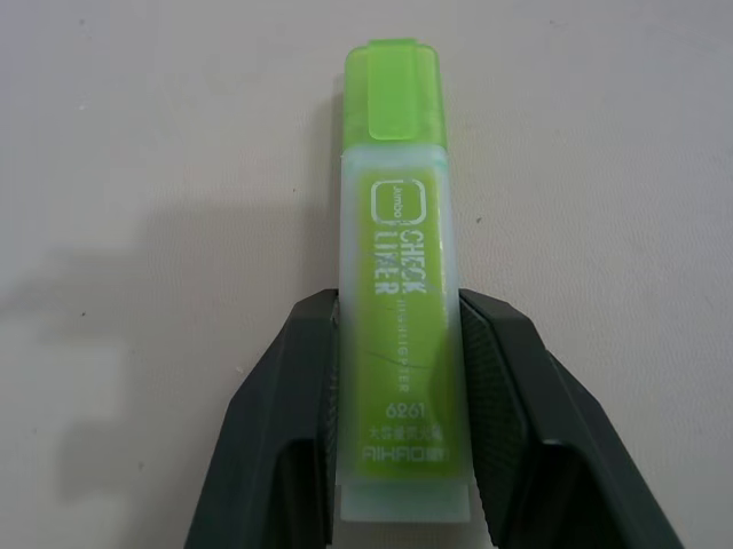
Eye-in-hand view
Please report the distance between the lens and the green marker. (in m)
0.09
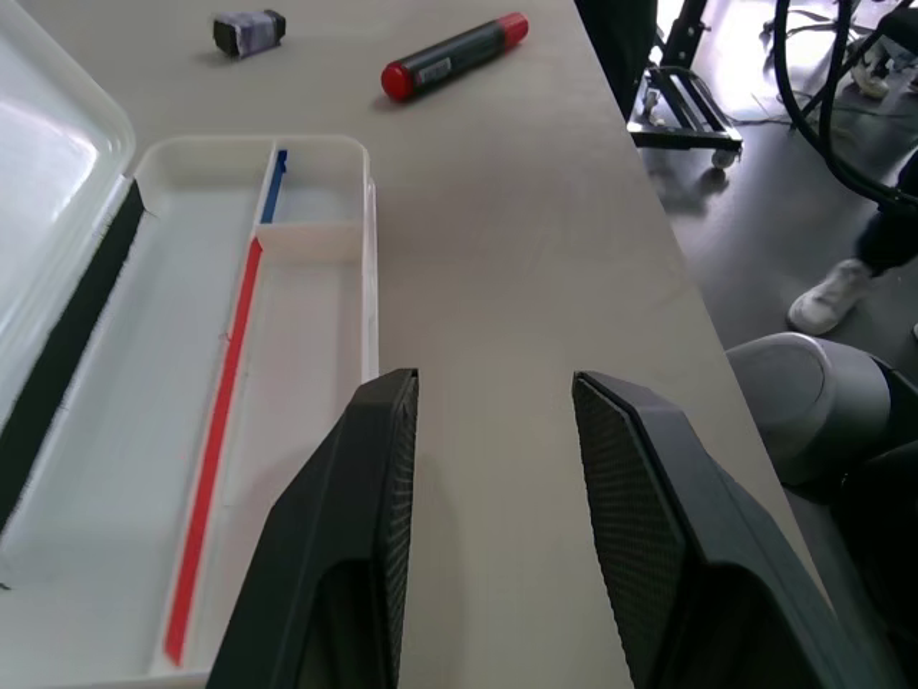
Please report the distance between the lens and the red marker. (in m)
0.32
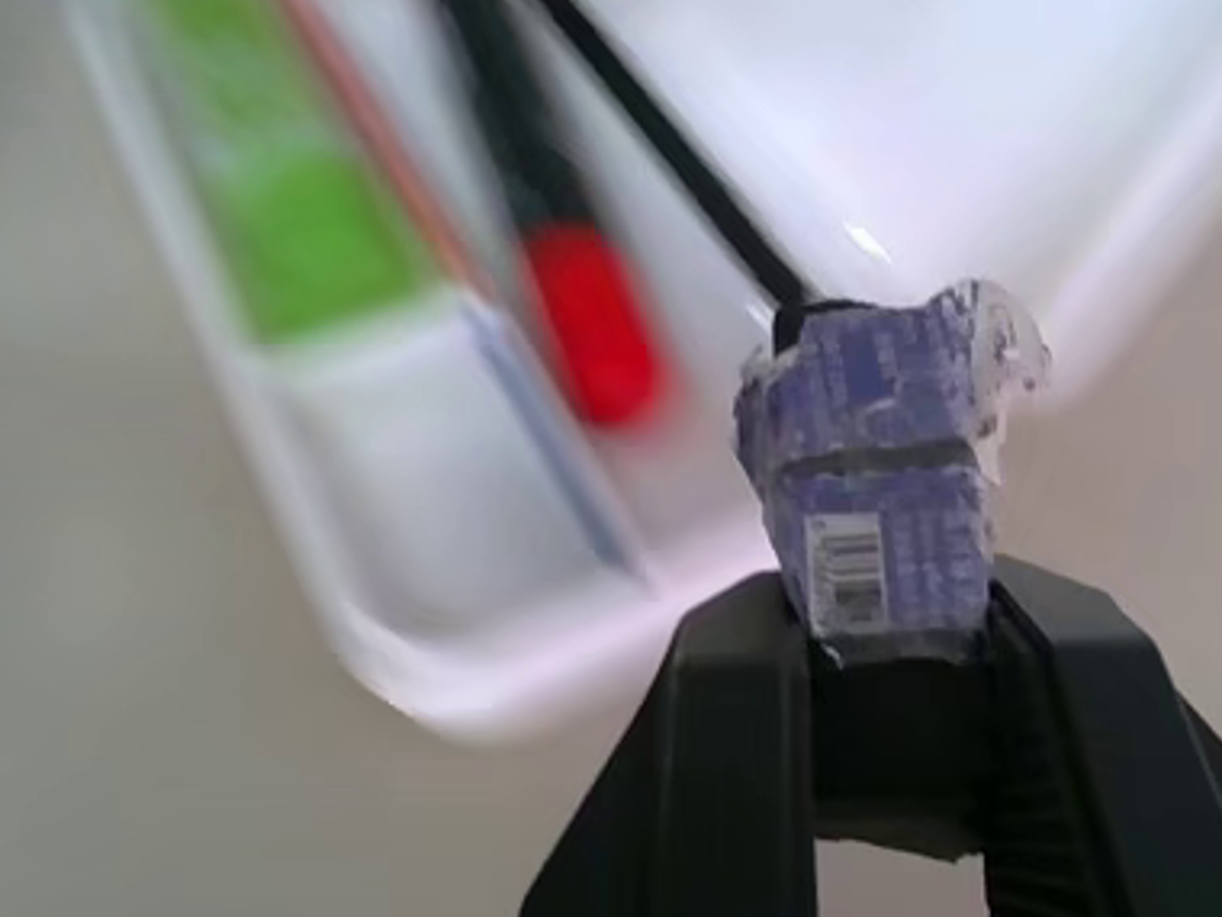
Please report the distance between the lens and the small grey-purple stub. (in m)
0.08
